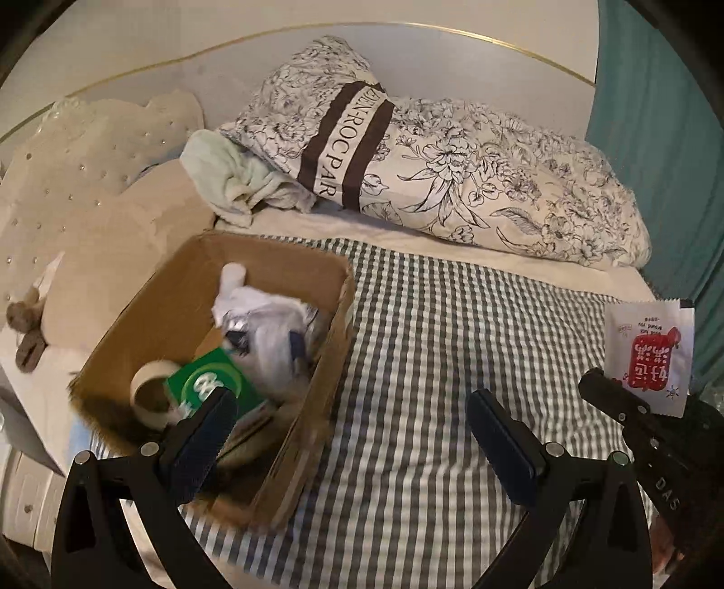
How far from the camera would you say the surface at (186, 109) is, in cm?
100.1

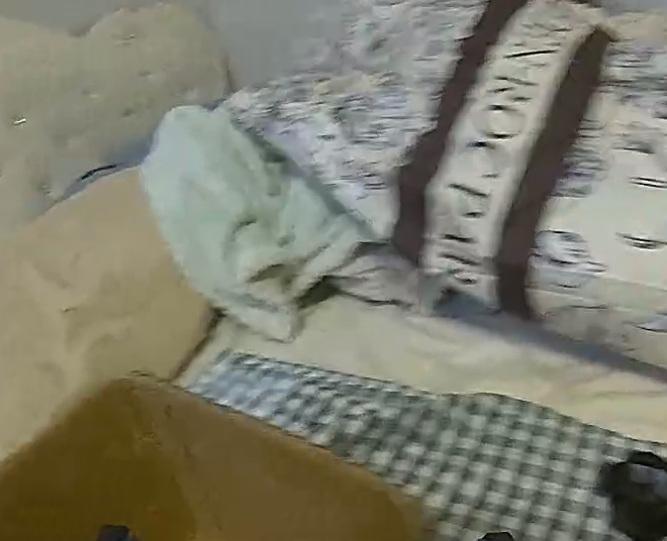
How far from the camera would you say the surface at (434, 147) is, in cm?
50.5

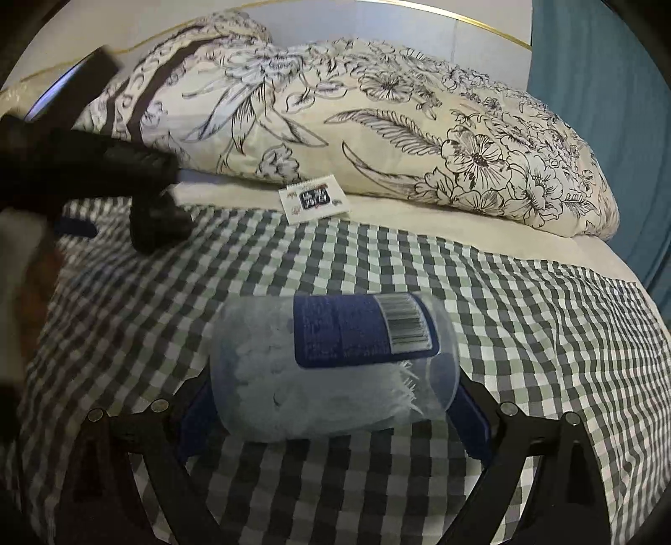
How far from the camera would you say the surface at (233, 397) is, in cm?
7.2

